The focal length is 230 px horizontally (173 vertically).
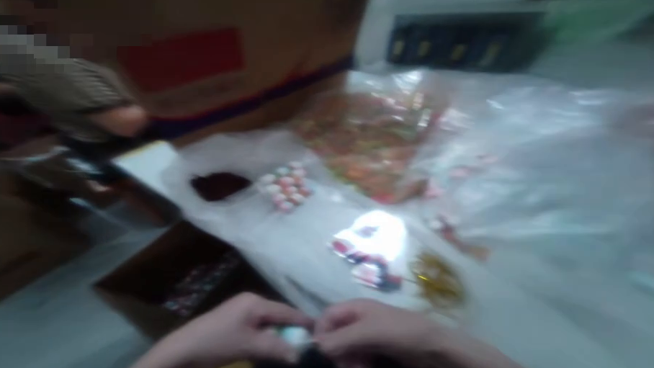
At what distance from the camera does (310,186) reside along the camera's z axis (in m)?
0.526

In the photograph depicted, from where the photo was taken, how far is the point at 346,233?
1.415 ft

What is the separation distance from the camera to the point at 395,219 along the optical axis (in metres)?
0.455

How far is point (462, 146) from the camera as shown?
1.638 ft

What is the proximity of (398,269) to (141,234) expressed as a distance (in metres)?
1.415

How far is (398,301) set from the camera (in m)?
0.338

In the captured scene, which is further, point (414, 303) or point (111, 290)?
point (111, 290)

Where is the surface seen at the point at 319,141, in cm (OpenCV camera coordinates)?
(-2.3, -16.1, 65.0)

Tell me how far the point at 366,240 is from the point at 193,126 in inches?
21.09

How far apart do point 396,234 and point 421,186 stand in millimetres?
143

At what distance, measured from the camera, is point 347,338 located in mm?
219

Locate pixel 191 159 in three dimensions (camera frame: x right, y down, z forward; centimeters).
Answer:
(-31.7, -7.6, 51.5)

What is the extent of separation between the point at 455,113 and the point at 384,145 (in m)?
0.186

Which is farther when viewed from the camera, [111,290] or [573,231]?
[111,290]

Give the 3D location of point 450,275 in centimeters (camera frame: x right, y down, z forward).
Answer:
(19.2, 19.0, 37.3)

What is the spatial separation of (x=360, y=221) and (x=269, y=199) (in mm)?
196

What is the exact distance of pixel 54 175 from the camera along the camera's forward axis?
3.817 feet

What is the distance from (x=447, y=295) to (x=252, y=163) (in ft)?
1.595

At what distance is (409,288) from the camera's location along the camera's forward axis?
1.168 ft

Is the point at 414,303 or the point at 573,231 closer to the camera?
the point at 573,231

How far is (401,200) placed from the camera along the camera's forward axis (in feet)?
1.610

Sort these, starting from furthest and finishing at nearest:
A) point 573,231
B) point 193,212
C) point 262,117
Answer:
1. point 262,117
2. point 193,212
3. point 573,231

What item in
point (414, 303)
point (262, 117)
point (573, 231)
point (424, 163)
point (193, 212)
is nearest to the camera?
point (573, 231)
